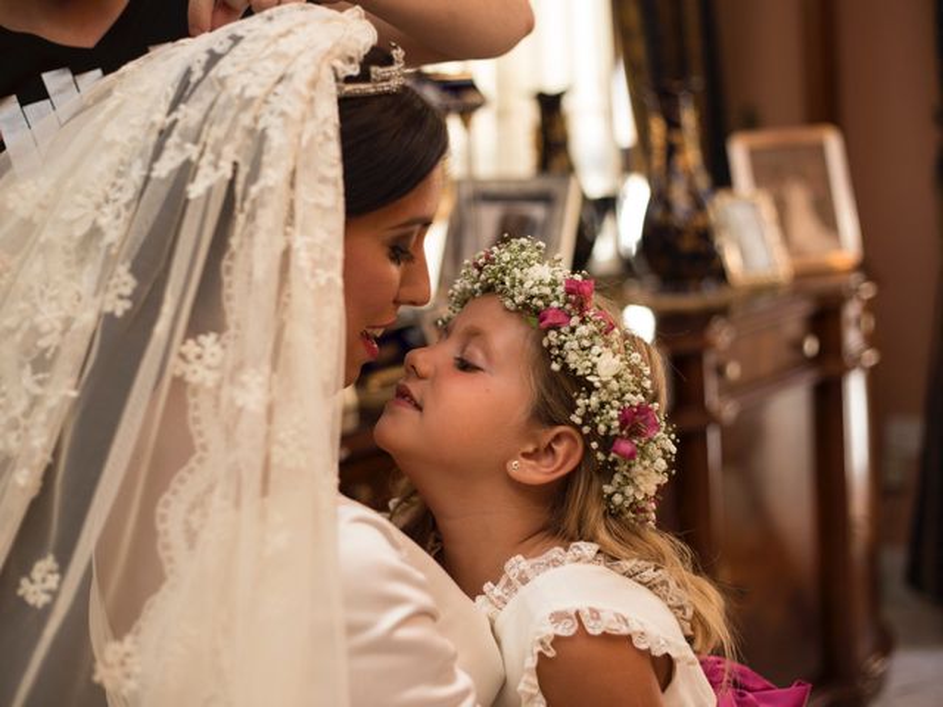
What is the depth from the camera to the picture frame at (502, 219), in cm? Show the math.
Edge pixels: (446, 238), (576, 237)
Real span across the view ≈ 27.3 cm
Apparent span = √((576 − 446)² + (238 − 237)²) = 130 px
Focal length ≈ 1510 px
Depth = focal length × real span / apparent span = 1510 × 27.3 / 130 = 317.1 cm
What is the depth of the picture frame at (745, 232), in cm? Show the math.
Edge pixels: (727, 189), (756, 286)
Real span across the view ≈ 26.9 cm
Apparent span = √((756 − 727)² + (286 − 189)²) = 101 px
Depth = focal length × real span / apparent span = 1510 × 26.9 / 101 = 402.2 cm
